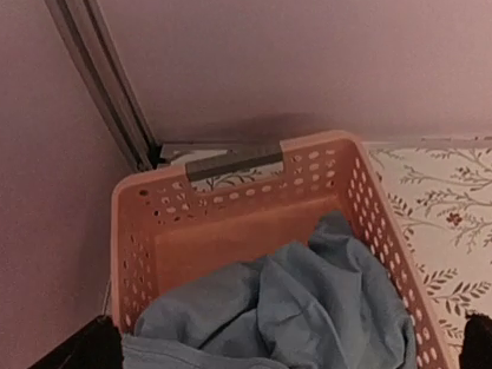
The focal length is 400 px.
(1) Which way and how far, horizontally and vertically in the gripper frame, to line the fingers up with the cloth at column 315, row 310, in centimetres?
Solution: Right 1.6 cm, down 12.7 cm
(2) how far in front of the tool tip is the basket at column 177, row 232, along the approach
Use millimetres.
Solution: Roughly 227 mm
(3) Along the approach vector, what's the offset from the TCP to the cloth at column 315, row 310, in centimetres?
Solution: Roughly 11.9 cm
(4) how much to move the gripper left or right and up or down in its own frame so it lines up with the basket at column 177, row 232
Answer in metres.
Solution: Left 0.107 m, down 0.148 m
